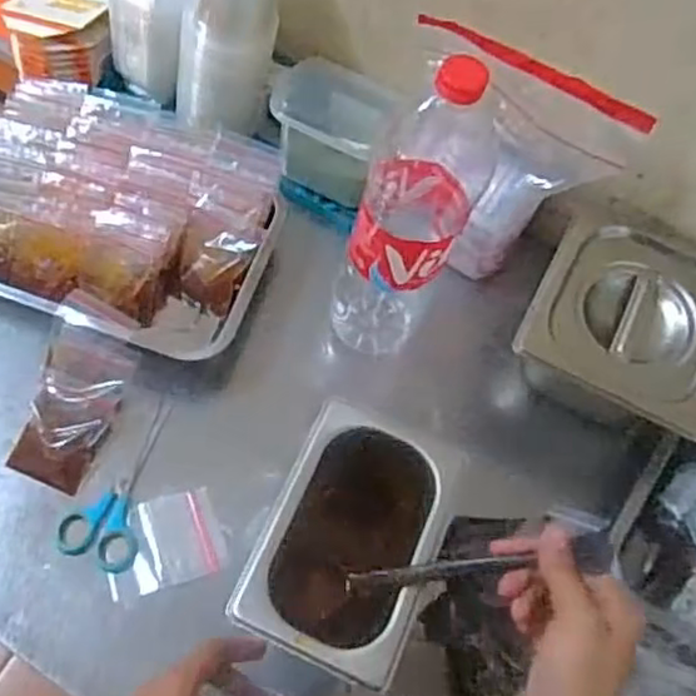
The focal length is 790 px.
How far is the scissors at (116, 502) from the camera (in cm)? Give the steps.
Edge pixels: (163, 395), (121, 572)
Real size across the line of sight ≈ 15.7 cm
Size in pixels = √((163 - 121)² + (572 - 395)²) = 182 px
Depth = focal length × real size / size in pixels = 790 × 15.7 / 182 = 68.1 cm
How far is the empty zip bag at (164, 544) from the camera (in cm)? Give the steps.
Edge pixels: (107, 576), (224, 535)
Real size across the line of sight ≈ 10.4 cm
Size in pixels = √((224 - 107)² + (576 - 535)²) = 124 px
Depth = focal length × real size / size in pixels = 790 × 10.4 / 124 = 66.3 cm
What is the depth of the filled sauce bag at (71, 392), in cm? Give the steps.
Edge pixels: (108, 307), (41, 482)
Real size across the line of sight ≈ 16.5 cm
Size in pixels = √((108 - 41)² + (482 - 307)²) = 187 px
Depth = focal length × real size / size in pixels = 790 × 16.5 / 187 = 69.7 cm
